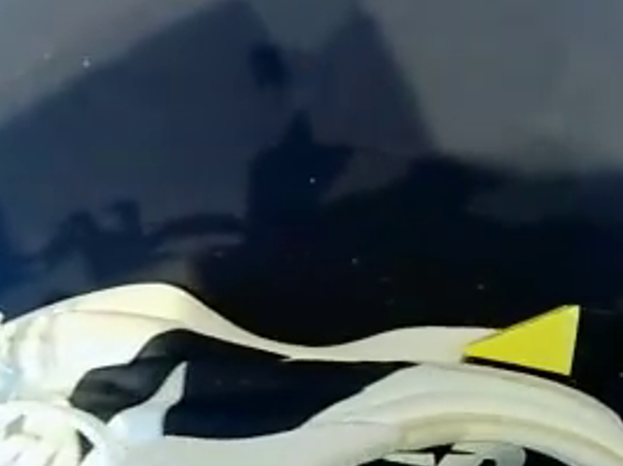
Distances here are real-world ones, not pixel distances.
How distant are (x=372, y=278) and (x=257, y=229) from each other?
0.05 m

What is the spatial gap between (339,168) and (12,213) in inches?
5.62

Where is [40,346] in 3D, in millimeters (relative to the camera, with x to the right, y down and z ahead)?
(-92, 37, 147)

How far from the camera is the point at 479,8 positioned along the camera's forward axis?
0.601 feet

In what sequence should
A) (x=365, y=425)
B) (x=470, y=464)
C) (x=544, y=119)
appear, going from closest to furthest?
1. (x=365, y=425)
2. (x=470, y=464)
3. (x=544, y=119)

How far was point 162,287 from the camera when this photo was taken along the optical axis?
7.09 inches

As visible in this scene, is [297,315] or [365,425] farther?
[297,315]

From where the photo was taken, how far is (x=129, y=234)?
0.19 meters

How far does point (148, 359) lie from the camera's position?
0.13 metres

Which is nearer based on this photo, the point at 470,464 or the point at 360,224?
the point at 470,464

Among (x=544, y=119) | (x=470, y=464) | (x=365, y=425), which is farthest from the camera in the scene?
(x=544, y=119)

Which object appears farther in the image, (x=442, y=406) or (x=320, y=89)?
(x=320, y=89)

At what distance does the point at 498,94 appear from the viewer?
0.18 m

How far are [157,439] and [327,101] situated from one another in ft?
0.45

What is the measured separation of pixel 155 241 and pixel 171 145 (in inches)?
1.54

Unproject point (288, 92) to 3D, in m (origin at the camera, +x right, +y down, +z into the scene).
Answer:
(-0.006, -0.055, 0.187)

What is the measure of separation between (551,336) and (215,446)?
10.2 centimetres

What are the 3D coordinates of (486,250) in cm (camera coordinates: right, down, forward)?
(6.7, 0.4, 18.1)

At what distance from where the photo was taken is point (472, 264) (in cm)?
18.1

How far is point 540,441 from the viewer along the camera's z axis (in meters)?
0.10

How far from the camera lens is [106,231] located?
190 millimetres

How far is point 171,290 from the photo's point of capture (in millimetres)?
180

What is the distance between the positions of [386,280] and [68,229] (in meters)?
0.13
